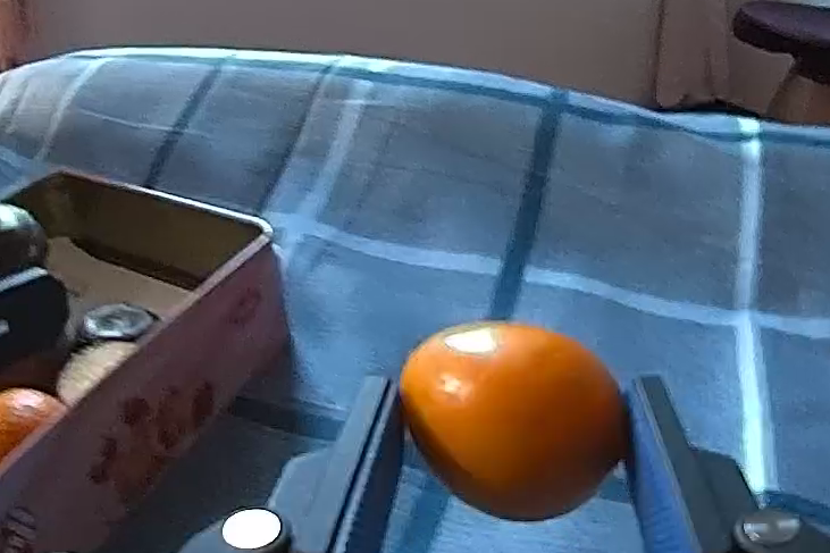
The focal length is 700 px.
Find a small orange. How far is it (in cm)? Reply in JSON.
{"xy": [517, 418], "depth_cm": 10.5}
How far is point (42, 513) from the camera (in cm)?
14.9
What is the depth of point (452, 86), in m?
0.37
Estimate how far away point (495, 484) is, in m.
0.10
